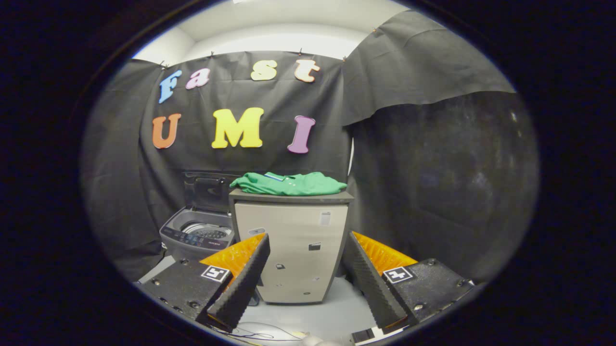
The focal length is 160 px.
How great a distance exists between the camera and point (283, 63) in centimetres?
87.6

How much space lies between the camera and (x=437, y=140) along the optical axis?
1.386 ft

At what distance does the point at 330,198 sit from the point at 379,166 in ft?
1.51

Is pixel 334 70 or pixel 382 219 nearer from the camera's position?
pixel 382 219

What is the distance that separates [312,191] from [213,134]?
88.6cm

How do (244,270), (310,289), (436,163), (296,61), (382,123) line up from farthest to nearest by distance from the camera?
(296,61), (382,123), (310,289), (436,163), (244,270)

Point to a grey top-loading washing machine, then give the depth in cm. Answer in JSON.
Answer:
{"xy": [197, 236], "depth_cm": 47.4}

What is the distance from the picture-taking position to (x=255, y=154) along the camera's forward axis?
0.99 m

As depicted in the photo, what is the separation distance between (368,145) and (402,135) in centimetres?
26.9

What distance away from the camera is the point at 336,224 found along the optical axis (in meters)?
0.48

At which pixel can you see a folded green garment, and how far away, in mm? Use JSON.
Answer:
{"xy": [288, 183], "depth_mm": 538}

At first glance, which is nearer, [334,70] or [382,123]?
[382,123]

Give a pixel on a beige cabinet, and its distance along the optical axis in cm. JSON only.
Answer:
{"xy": [293, 249], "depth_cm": 46.9}

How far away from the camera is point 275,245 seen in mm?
455

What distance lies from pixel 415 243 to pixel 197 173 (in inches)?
55.98

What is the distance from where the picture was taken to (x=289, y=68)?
35.40 inches

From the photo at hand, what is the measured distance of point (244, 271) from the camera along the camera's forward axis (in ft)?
0.24

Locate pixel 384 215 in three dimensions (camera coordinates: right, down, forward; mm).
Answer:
(383, 248, 739)

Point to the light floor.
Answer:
(332,315)

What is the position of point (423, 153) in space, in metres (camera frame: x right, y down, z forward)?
(0.445, -0.096, 0.497)

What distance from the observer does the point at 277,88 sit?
920 mm
